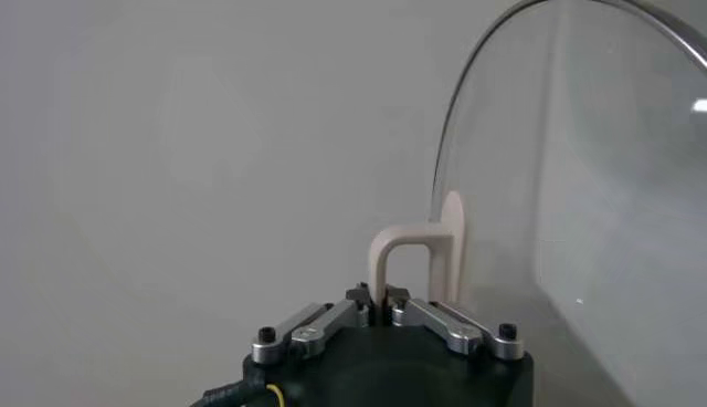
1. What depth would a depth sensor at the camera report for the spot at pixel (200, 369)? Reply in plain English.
About 29.1 inches from the camera.
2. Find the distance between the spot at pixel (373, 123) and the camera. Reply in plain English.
Close to 22.3 inches.
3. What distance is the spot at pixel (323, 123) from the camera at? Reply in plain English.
Somewhere near 22.4 inches.
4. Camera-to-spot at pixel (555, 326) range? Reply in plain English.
Roughly 24.1 inches from the viewpoint.
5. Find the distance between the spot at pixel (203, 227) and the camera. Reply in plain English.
Somewhere near 25.1 inches.
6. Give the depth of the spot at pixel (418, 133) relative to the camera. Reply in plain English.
Somewhere near 22.3 inches.
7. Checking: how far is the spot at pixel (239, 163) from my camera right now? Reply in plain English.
About 23.5 inches.
